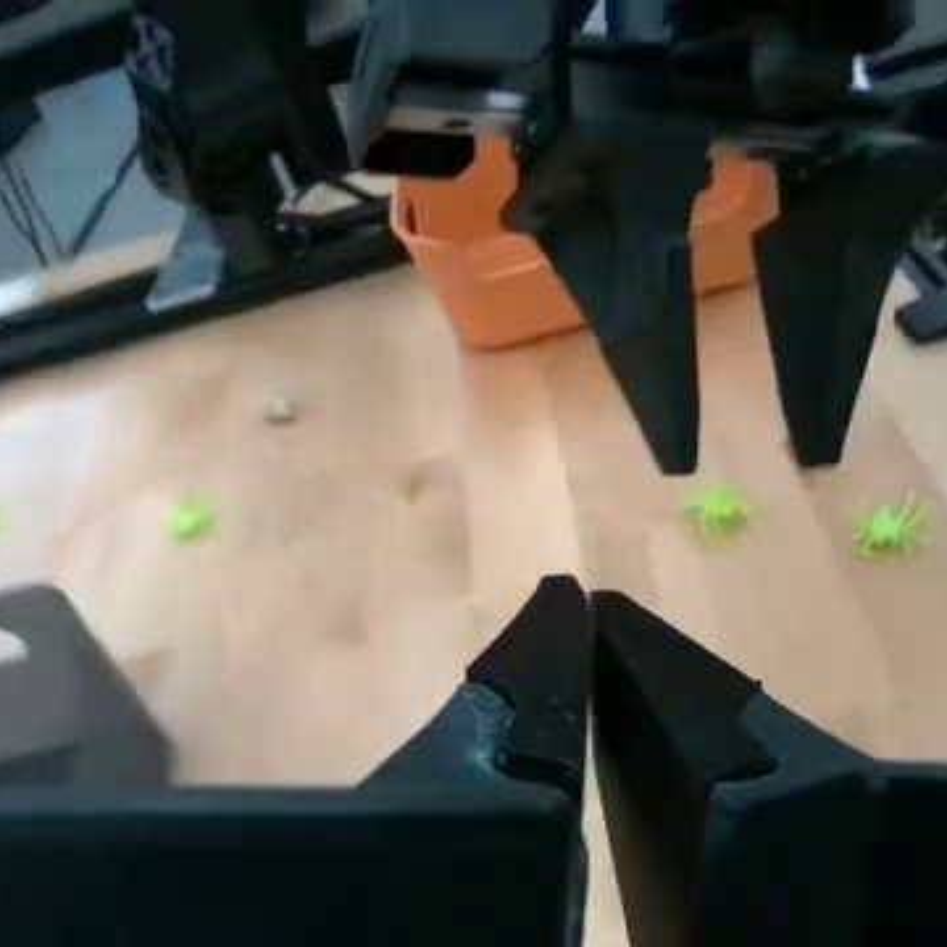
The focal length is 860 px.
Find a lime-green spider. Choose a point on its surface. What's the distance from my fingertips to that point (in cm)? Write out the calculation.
Where the fingertips would meet: at (580, 630), depth: about 11.0 cm
Lime-green spider: at (895, 527), depth: about 31.7 cm
Ahead = object depth - fingertip depth = 31.7 - 11.0 = 20.7 cm
Right of the fingertips: about 13.7 cm
Down from the fingertips: about -0.2 cm
Distance = sqrt(ahead^2 + right^2 + down^2) = sqrt(20.7^2 + 13.7^2 + (-0.2)^2) = 24.8 cm
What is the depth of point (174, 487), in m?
0.46
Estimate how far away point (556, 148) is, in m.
0.18
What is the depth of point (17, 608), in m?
0.30
